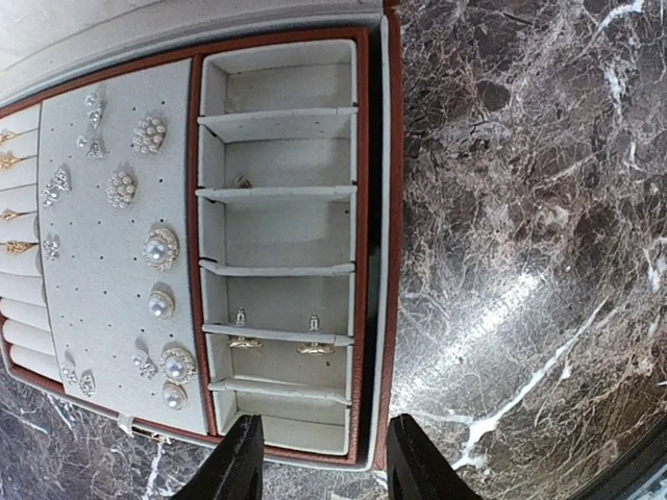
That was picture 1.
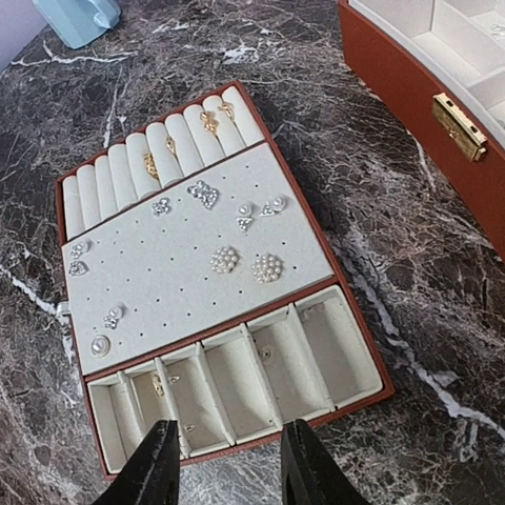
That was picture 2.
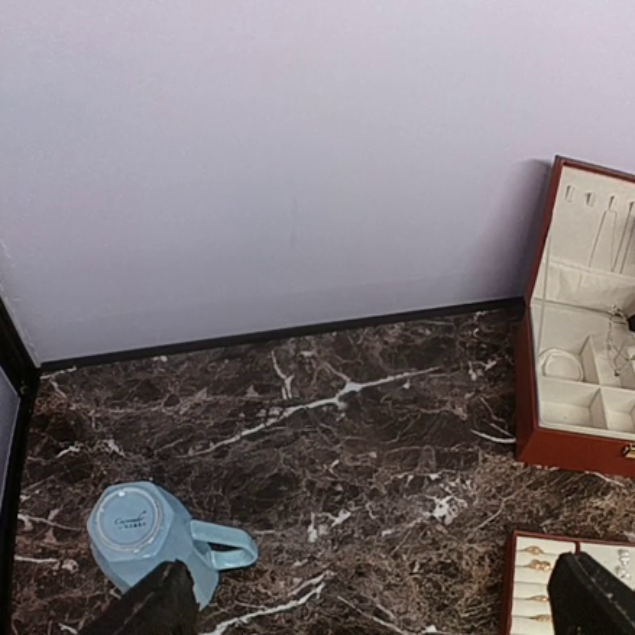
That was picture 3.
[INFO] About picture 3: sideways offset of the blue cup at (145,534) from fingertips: 14.1 centimeters to the left
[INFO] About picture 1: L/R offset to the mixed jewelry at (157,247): 6.1 centimeters to the left
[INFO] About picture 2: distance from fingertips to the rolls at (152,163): 17.7 centimeters
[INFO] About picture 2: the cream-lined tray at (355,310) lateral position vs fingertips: 5.7 centimeters to the right
